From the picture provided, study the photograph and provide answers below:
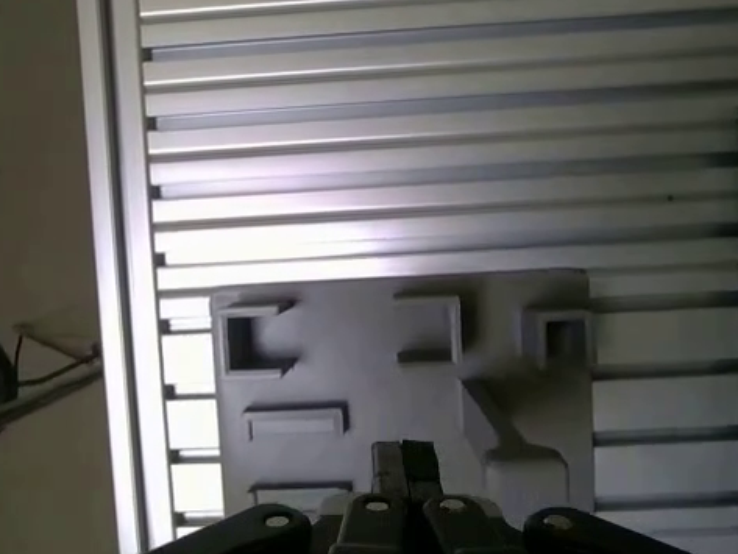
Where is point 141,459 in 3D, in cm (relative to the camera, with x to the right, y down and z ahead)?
(-14.0, 11.2, 37.1)

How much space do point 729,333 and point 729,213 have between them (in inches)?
2.70

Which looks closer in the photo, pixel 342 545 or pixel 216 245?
pixel 342 545

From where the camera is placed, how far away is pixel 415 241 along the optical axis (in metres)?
0.357

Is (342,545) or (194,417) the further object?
(194,417)

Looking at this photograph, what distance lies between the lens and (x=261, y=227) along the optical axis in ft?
1.178

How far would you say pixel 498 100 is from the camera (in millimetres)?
353

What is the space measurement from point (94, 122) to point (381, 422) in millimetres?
243

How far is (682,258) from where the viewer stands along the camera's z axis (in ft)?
1.163

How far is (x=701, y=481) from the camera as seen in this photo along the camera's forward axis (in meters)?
0.360

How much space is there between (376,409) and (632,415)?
0.149m

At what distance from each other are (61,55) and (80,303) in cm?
46.1

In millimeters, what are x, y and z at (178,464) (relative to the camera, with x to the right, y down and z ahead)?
(-115, 113, 366)

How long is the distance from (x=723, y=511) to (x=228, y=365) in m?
0.299

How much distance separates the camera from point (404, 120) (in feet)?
1.164

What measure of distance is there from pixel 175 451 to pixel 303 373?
0.313 feet

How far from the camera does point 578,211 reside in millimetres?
354

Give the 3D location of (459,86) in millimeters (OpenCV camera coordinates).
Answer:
(51, -107, 353)

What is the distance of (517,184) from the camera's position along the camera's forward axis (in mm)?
355

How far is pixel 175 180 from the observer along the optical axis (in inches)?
14.18
